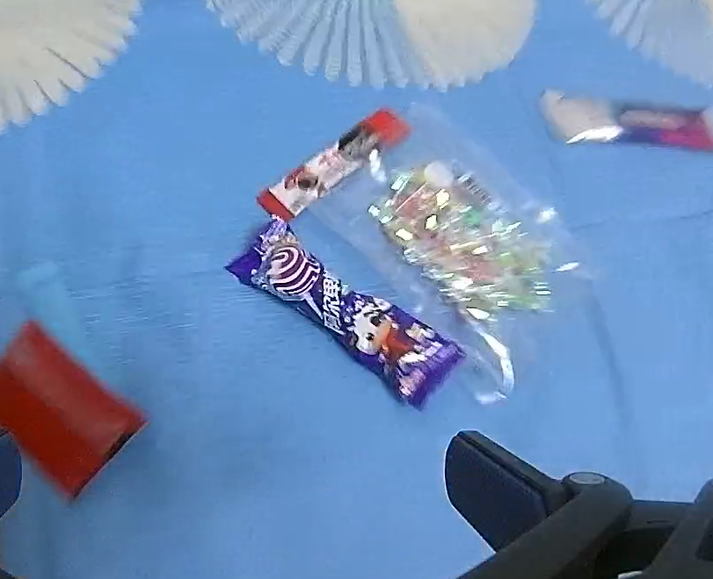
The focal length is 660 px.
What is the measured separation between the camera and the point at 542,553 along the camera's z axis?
0.262 feet

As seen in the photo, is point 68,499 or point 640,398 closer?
point 68,499

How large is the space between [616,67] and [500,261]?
8.47 inches

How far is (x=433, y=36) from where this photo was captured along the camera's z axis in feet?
1.426

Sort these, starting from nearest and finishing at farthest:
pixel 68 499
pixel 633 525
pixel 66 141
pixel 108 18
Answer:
pixel 633 525, pixel 68 499, pixel 66 141, pixel 108 18

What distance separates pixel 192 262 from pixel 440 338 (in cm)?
13.5

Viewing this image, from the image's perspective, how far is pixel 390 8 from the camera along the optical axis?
0.439 m

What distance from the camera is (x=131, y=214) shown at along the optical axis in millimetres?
343

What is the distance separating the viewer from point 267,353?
324 mm

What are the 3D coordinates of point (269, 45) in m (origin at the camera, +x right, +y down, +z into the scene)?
(-0.054, -0.161, 0.407)

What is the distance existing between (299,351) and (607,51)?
1.123 ft

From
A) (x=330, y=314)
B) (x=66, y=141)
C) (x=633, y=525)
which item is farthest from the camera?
(x=66, y=141)

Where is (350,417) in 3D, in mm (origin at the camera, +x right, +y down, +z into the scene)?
(-2, 63, 317)

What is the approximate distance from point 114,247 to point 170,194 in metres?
0.044

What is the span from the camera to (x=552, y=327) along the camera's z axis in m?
0.357

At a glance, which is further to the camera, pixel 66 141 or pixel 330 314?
pixel 66 141

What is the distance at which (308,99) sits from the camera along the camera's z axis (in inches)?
15.53

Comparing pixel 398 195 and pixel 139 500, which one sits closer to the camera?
pixel 139 500

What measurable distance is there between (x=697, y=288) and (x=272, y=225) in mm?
276

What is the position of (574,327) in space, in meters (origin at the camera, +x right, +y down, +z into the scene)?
(0.126, 0.022, 0.360)

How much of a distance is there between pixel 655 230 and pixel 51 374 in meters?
0.372

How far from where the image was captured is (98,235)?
0.334 metres

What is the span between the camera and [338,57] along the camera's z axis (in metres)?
0.412
